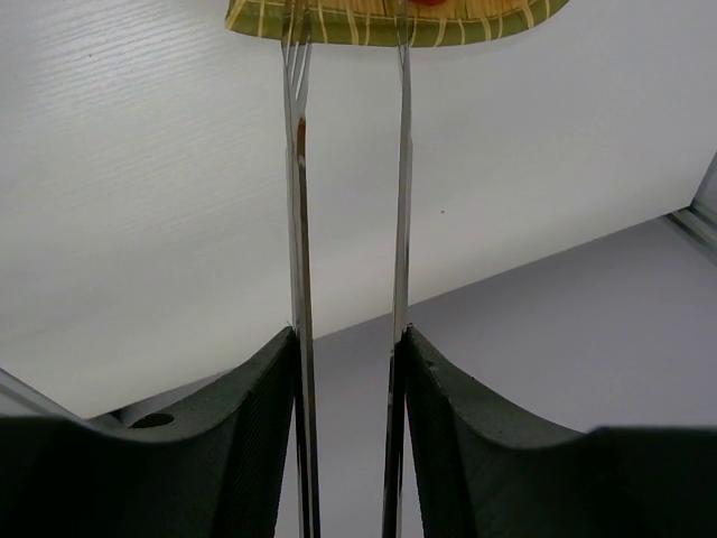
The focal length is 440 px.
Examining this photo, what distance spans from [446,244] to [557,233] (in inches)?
5.16

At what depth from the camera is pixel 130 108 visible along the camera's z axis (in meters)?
0.256

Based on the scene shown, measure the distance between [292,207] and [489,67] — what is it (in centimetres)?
17.3

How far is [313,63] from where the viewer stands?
0.879ft

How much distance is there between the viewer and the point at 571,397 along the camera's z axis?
0.423 m

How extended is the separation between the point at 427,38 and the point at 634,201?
0.334m

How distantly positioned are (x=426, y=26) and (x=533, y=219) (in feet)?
0.804

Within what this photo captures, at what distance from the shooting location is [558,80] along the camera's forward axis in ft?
1.068

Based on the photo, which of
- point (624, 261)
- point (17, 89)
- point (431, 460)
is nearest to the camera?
point (431, 460)

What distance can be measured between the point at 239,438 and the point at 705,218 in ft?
1.951

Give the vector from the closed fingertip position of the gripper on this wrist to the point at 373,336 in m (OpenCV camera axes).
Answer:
(0.021, 0.053, 0.352)

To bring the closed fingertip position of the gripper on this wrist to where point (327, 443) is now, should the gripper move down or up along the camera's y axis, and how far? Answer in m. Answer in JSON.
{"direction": "down", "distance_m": 0.152}

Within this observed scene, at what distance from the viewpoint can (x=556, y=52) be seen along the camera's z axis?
1.012 feet

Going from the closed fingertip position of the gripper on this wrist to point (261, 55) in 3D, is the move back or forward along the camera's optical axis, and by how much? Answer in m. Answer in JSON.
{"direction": "forward", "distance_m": 0.108}

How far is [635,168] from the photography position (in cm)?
42.1

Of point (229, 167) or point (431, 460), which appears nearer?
point (431, 460)

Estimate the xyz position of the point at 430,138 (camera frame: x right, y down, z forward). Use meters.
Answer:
(0.055, -0.101, 0.331)

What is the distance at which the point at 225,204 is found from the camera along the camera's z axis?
0.321 metres

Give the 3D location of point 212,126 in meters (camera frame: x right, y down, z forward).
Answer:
(-0.093, -0.093, 0.278)

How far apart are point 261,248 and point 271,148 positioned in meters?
0.090

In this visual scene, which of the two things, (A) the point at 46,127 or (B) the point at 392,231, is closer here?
(A) the point at 46,127

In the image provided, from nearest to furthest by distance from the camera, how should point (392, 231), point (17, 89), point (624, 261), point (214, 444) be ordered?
point (214, 444), point (17, 89), point (392, 231), point (624, 261)

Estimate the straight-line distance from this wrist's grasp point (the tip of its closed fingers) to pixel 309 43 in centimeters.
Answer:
16.9

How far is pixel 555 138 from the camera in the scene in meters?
0.365

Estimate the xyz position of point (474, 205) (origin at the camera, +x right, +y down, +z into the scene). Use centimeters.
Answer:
(10.4, -6.0, 39.4)

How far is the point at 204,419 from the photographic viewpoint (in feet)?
0.242

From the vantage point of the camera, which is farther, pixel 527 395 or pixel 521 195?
pixel 527 395
